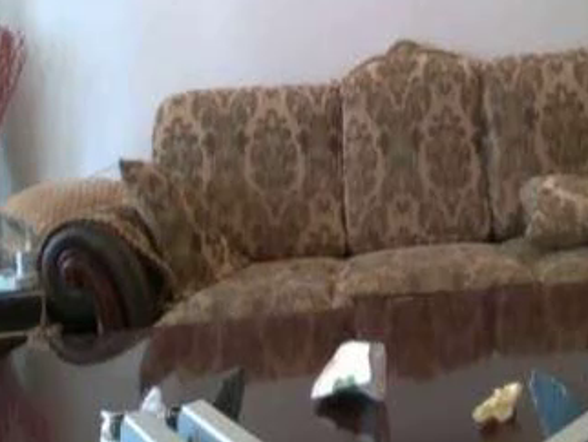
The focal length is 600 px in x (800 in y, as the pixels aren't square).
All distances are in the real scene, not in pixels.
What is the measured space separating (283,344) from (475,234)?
1249mm

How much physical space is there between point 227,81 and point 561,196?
4.831 feet

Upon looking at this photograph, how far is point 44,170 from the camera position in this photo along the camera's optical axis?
2.790m

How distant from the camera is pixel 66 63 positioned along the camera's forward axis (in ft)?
8.987

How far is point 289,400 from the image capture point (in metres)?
0.860

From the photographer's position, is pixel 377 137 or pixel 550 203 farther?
pixel 377 137

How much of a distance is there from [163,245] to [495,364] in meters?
1.225

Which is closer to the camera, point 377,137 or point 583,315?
point 583,315

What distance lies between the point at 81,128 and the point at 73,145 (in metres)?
0.066

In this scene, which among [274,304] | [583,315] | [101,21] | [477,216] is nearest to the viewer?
[583,315]

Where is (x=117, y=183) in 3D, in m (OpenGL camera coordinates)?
(-0.696, 0.115, -2.450)

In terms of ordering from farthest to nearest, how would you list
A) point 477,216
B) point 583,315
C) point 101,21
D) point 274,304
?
point 101,21 > point 477,216 > point 274,304 > point 583,315

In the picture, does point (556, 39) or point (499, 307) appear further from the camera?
point (556, 39)

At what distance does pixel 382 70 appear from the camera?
229.2 cm

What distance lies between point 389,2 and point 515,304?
1.618 meters

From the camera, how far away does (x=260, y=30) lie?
260.3cm

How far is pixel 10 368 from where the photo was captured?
116.0cm

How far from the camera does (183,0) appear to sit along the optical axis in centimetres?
264.1

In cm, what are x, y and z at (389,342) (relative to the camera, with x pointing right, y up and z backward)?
(16.8, -15.8, -103.3)

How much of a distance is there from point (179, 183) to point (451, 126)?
1.002 metres

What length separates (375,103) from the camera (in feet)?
7.417

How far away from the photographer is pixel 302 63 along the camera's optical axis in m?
2.587

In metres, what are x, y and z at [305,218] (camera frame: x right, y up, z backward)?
(0.049, 0.010, -2.255)
